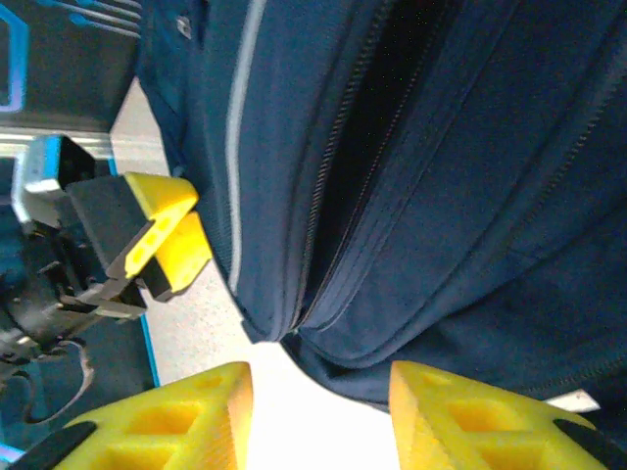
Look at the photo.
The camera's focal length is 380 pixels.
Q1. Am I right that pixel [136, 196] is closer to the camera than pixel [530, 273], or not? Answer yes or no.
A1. No

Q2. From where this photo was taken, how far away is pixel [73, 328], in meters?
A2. 0.235 metres

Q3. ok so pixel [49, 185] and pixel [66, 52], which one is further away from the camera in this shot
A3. Pixel [66, 52]

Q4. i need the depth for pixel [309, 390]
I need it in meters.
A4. 0.352 metres

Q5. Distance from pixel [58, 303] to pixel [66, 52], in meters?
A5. 0.526 metres

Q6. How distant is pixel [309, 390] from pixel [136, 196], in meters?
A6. 0.234 metres

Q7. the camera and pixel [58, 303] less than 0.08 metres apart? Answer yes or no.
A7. No

